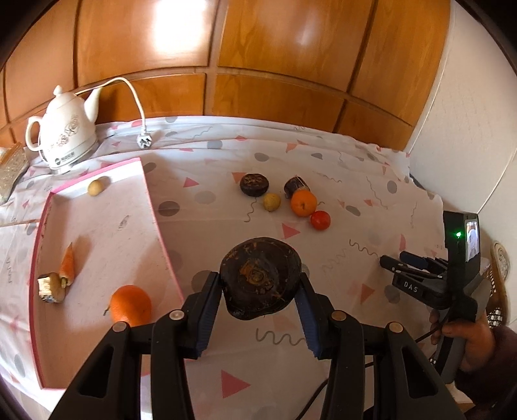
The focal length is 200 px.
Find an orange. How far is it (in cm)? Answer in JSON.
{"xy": [130, 304], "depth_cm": 12.4}
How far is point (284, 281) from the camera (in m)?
0.097
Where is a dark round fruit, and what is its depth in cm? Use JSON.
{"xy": [261, 270], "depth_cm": 9.9}
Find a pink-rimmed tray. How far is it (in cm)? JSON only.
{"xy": [112, 229], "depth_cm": 20.6}
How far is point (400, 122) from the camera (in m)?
0.525
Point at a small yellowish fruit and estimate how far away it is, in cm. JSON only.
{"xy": [271, 200], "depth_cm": 28.0}
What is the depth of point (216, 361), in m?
0.142
